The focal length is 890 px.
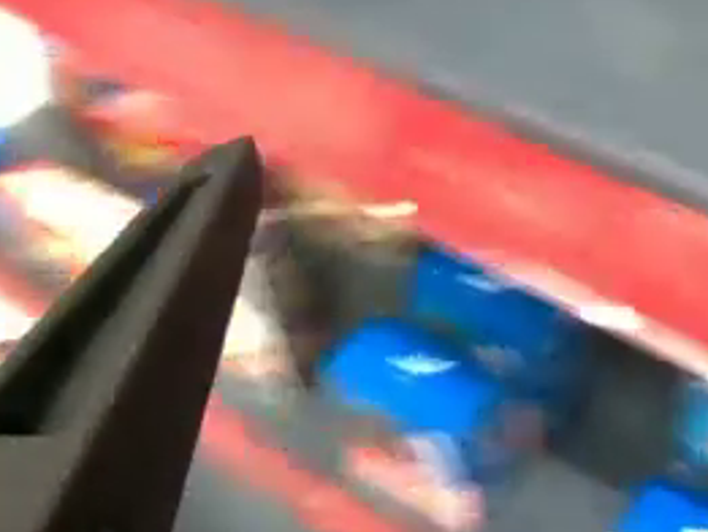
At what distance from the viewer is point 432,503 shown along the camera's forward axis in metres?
0.600

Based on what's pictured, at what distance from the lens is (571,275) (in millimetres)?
256

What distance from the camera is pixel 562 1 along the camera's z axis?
28.6cm

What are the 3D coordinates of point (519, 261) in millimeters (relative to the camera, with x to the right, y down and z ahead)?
(50, -1, 266)

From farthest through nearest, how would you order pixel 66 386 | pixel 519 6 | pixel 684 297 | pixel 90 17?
pixel 90 17, pixel 519 6, pixel 684 297, pixel 66 386

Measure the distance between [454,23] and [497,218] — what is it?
0.228 feet

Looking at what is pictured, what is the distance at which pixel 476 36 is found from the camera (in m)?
0.280

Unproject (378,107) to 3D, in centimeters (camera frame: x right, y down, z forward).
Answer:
(0.8, -5.0, 28.0)

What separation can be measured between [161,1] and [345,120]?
88mm

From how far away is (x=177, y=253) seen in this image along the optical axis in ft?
0.347

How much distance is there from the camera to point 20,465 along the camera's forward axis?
8.2cm

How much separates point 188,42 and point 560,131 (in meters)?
0.144

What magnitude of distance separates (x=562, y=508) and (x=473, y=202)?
0.405 meters

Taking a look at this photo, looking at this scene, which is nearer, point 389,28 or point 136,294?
point 136,294

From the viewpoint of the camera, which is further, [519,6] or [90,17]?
[90,17]

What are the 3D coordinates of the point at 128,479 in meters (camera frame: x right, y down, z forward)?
(-0.020, 0.020, 0.091)

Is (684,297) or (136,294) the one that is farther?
(684,297)

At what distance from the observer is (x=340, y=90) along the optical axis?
288 millimetres

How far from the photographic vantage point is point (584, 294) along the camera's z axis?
10.02 inches

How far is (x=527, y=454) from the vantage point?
62.8 cm

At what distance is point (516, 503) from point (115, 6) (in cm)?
43.1

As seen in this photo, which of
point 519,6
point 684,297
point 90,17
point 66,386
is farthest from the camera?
point 90,17
